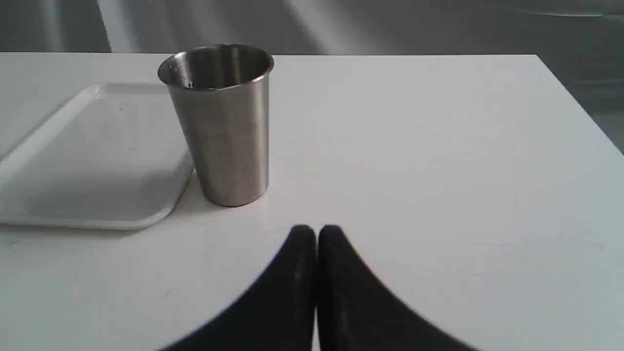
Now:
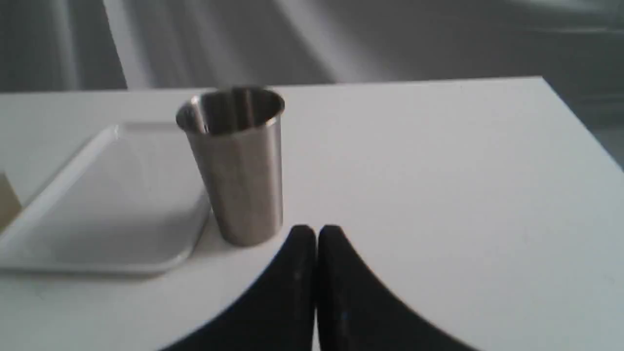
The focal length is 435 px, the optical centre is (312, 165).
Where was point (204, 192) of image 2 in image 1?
[187, 152]
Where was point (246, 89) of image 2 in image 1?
[234, 47]
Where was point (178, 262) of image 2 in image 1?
[157, 219]
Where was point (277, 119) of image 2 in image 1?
[265, 76]
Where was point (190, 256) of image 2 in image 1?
[170, 214]
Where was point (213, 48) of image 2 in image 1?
[202, 16]
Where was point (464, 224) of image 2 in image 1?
[451, 193]
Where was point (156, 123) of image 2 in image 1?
[139, 85]
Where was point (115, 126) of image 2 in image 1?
[95, 86]
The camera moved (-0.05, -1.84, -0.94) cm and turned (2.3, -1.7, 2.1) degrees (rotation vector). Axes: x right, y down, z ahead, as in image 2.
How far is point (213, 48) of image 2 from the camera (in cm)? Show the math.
Same point in image 1: (202, 16)
Lens distortion: small
Corrected for the turn = (202, 16) rotated by (-2.3, 1.7, -2.1) degrees = (212, 40)
Disparity in y = 40 - 48 = -8 px, too small to triangulate
Depth by eye ≈ 113.4 cm
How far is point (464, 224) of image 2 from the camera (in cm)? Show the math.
Same point in image 1: (451, 193)
Lens distortion: small
Corrected for the turn = (451, 193) rotated by (-2.3, 1.7, -2.1) degrees = (467, 206)
Disparity in y = 206 - 224 = -18 px
Pixels from centre = 206 - 165 = 41 px
Depth = (focal length · move down - pixels from centre · move ahead) / disparity = (435 · (-1.84) - 41 · (-0.94)) / (-18) = (-800.4 - (-38.54)) / (-18) = -761.86 / (-18) = 42.3 cm
